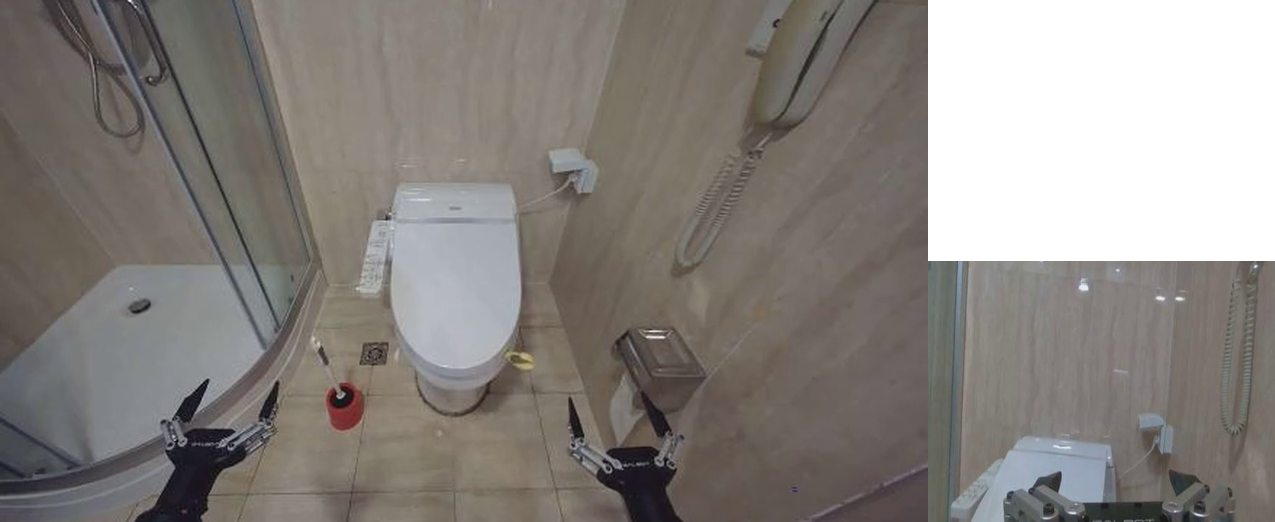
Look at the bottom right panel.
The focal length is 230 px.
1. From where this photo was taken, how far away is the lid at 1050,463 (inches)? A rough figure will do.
Approximately 31 inches.
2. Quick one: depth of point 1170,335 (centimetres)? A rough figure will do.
It's about 113 centimetres away.
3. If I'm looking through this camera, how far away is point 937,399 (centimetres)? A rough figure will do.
Roughly 107 centimetres.
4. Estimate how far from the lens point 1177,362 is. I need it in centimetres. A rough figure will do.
Somewhere near 100 centimetres.
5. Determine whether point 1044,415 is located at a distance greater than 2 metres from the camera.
no
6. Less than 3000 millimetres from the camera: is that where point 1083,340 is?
yes
